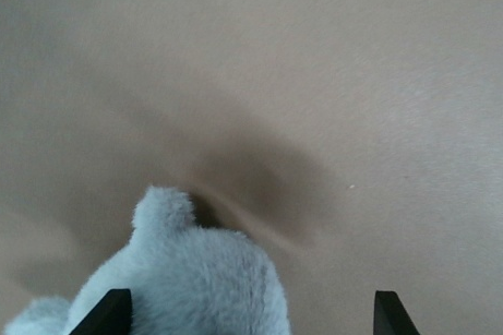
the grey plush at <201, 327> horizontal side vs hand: Left.
